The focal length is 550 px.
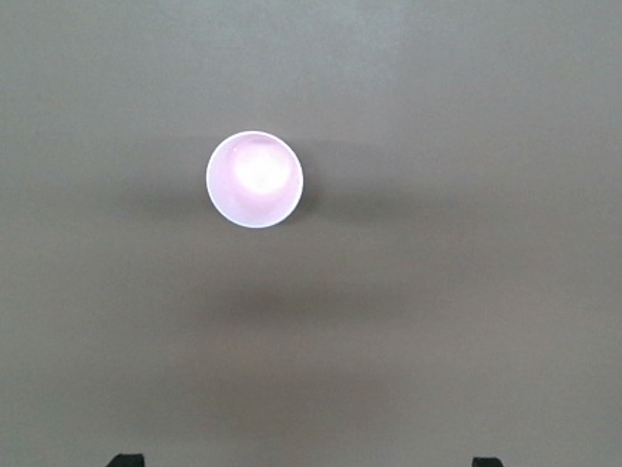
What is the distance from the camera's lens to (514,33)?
1.619 feet

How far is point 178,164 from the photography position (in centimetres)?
52.0

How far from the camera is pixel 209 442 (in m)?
0.593

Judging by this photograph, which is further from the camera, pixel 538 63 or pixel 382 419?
pixel 382 419

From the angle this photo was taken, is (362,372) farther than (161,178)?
Yes

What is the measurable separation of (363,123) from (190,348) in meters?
0.283

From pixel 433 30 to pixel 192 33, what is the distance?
0.211m

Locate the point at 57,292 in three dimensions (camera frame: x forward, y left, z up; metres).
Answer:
(0.550, 0.246, -0.058)

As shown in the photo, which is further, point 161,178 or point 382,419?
point 382,419

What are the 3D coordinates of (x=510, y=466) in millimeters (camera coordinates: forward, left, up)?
(607, -229, -268)

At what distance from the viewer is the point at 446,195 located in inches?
20.85

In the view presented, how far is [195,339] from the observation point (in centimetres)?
56.3

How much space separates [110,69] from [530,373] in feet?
1.686

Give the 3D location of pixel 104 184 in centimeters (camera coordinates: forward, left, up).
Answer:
(52.4, 19.0, 4.5)

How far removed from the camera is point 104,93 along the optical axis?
50.5 centimetres

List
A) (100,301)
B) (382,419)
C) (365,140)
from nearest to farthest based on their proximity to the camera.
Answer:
(365,140) → (100,301) → (382,419)

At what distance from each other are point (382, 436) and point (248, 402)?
152 mm

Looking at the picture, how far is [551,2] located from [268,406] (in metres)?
0.479

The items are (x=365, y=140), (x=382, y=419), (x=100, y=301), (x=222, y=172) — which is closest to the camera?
(x=222, y=172)

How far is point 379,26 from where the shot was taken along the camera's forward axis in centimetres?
49.2

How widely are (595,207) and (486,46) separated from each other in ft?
0.635

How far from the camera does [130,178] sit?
0.523 m

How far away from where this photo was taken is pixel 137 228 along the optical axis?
535 millimetres
